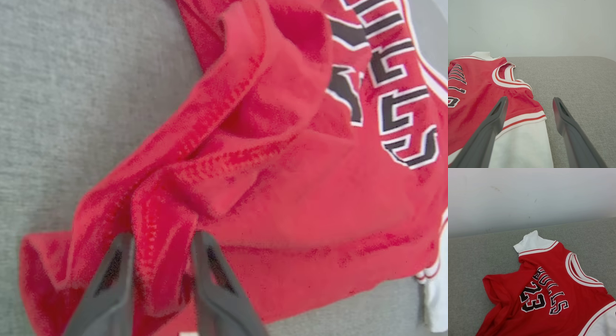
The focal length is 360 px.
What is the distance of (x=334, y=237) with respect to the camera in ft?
0.56

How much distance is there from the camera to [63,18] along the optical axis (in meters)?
0.11

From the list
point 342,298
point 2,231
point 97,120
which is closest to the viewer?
point 2,231

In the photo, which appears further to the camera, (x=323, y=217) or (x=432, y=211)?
(x=432, y=211)

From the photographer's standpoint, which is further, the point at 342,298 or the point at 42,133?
the point at 342,298

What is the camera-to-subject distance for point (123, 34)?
0.13 metres

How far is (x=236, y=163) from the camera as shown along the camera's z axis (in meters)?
0.11

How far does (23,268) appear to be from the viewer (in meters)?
0.09

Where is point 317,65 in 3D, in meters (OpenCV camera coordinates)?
(0.033, -0.038, 0.144)

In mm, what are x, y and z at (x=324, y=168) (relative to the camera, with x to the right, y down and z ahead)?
(39, 0, 154)

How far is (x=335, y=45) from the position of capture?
21.1cm

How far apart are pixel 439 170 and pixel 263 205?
168 mm

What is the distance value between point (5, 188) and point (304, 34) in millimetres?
131

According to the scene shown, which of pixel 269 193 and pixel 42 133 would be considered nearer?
pixel 42 133

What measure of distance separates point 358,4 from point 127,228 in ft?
0.70

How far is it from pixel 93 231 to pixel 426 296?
0.25 metres

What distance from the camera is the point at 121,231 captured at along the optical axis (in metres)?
0.10

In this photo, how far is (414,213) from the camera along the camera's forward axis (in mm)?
226

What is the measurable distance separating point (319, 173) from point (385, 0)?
15.3cm

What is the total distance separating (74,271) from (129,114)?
0.06m

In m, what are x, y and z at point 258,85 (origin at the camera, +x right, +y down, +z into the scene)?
(0.010, -0.027, 0.123)

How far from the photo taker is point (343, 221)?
0.565 ft

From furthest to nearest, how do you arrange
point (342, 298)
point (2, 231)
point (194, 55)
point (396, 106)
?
point (396, 106) → point (342, 298) → point (194, 55) → point (2, 231)
